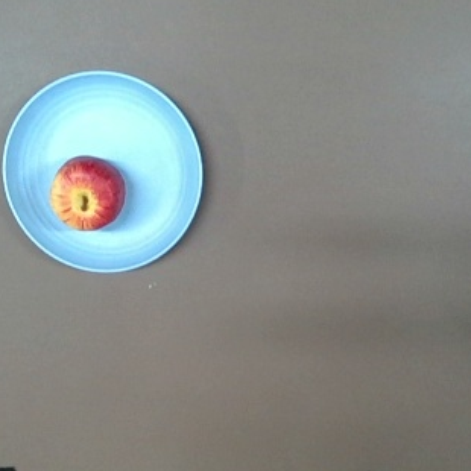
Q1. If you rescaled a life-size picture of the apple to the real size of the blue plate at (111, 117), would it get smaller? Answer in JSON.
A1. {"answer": "no"}

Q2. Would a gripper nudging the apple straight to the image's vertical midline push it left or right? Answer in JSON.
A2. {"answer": "right"}

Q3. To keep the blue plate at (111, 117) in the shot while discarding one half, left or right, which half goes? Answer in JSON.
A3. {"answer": "right"}

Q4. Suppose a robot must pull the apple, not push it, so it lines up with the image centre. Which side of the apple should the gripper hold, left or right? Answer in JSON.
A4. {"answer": "right"}

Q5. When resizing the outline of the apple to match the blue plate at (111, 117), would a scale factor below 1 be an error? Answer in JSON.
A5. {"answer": "yes"}

